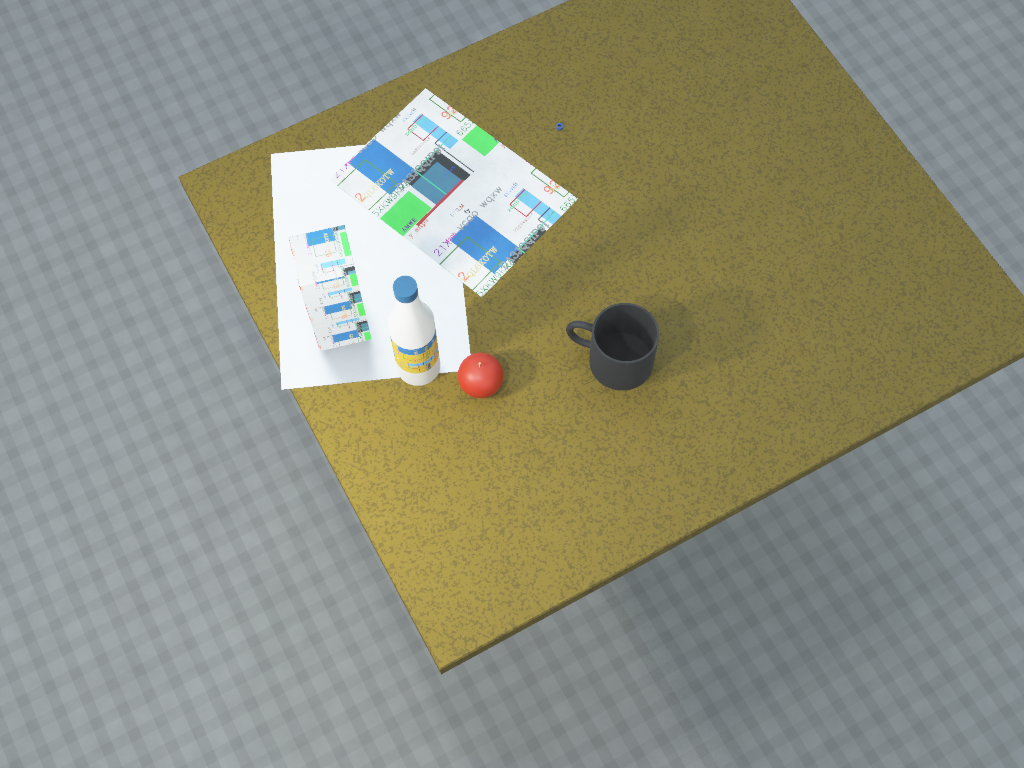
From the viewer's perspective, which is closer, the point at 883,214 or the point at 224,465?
the point at 883,214

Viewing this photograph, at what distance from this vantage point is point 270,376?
2.697m

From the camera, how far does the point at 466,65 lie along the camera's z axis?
6.939 feet

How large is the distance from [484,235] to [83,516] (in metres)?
1.061

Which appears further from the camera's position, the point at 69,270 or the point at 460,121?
the point at 69,270

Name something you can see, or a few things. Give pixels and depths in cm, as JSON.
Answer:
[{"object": "mug", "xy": [620, 343], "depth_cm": 191.8}, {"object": "bottle", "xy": [413, 334], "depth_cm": 176.5}]

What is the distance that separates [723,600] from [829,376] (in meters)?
0.729

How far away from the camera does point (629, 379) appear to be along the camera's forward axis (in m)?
1.862

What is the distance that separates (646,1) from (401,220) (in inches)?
21.03

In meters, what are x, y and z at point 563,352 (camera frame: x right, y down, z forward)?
(0.071, -0.043, 1.918)

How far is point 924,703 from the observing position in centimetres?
242.9

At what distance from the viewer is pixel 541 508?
1.827m

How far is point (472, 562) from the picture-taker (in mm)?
1798

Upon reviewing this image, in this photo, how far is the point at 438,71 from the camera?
2111mm

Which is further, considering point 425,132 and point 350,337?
point 425,132

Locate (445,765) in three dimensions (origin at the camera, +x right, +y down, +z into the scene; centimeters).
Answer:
(-11.4, 65.4, 239.5)

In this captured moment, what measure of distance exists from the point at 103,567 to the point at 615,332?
1.156 metres

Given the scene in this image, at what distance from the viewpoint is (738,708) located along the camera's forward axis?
2429mm
